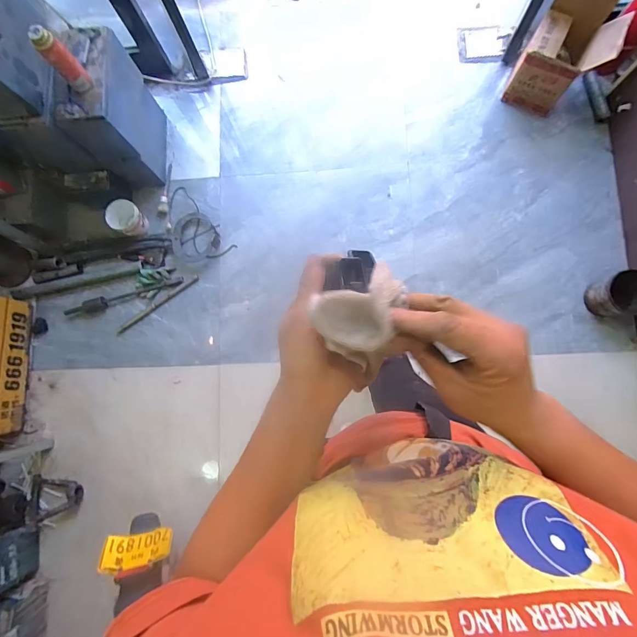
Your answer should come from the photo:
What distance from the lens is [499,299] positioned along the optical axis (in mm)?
1403

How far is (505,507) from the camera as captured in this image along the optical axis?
22.7 cm

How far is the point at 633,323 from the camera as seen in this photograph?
1.320m

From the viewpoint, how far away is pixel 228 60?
1.478m

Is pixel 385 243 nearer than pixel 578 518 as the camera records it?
No

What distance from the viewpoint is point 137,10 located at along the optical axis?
4.182 feet

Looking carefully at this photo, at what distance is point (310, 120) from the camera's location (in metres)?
1.483

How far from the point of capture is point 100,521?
53.15 inches

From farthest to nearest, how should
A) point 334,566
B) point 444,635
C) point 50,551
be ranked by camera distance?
1. point 50,551
2. point 334,566
3. point 444,635

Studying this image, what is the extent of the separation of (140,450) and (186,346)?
0.436m

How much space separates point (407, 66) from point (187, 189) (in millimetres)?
1056

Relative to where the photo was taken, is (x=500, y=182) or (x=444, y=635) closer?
(x=444, y=635)

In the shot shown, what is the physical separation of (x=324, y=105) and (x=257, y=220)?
563 millimetres

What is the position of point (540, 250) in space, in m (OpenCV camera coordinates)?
(0.873, -0.268, 1.403)

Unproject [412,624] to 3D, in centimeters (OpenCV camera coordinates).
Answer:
(4.7, 15.4, 18.0)

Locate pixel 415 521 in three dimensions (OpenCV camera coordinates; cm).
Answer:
(6.2, 13.1, 23.0)

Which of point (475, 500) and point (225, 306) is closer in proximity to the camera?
point (475, 500)

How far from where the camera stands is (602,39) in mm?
1153

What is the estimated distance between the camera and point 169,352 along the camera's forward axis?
1456 millimetres

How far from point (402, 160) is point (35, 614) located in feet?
7.067

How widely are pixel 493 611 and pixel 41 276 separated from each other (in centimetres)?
176.5

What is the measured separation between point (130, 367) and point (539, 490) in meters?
1.502

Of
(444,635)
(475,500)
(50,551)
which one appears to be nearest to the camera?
(444,635)
